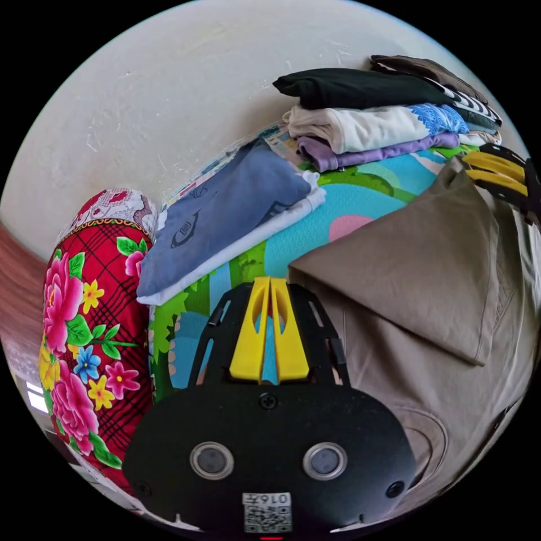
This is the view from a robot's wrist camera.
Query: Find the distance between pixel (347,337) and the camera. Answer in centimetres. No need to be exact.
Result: It's about 16 cm away.
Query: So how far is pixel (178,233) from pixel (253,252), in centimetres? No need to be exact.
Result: Roughly 25 cm.
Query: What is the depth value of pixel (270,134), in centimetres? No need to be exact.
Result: Its depth is about 46 cm.
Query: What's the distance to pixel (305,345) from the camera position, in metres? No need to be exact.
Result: Estimated at 0.07 m.
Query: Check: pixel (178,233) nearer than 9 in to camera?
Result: no
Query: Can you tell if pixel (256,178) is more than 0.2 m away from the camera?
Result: yes
